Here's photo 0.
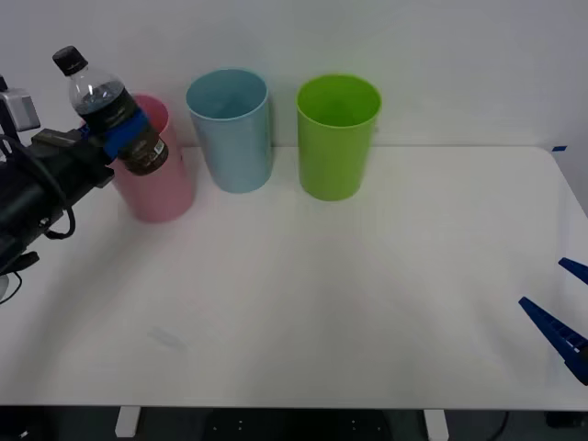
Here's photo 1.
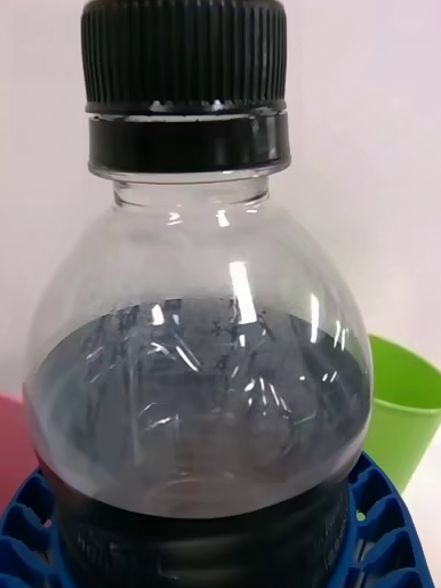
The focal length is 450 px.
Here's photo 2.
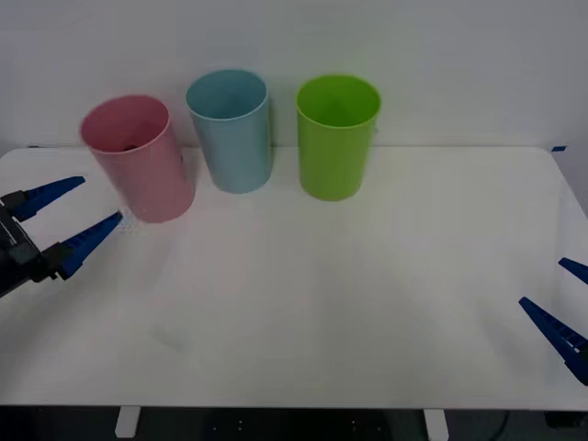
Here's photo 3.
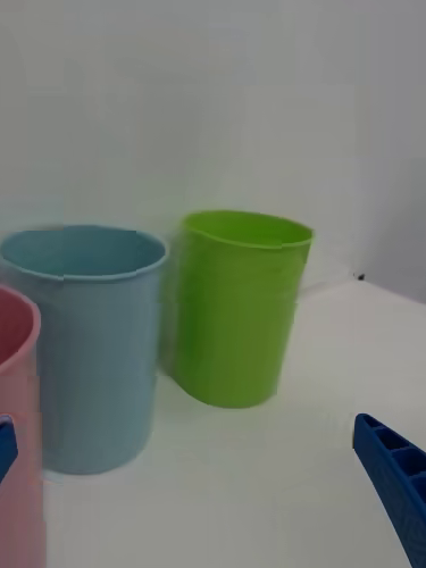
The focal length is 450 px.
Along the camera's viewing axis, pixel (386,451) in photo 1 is sixteen inches out.
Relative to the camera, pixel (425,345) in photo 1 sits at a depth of twenty-seven inches.
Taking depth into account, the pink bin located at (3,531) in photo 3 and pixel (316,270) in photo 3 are thirty inches apart.
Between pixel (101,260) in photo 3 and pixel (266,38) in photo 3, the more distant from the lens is pixel (266,38) in photo 3.
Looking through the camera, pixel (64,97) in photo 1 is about thirteen inches away.
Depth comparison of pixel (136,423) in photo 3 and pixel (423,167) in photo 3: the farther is pixel (423,167) in photo 3.
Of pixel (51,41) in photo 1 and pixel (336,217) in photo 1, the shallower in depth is pixel (51,41) in photo 1.
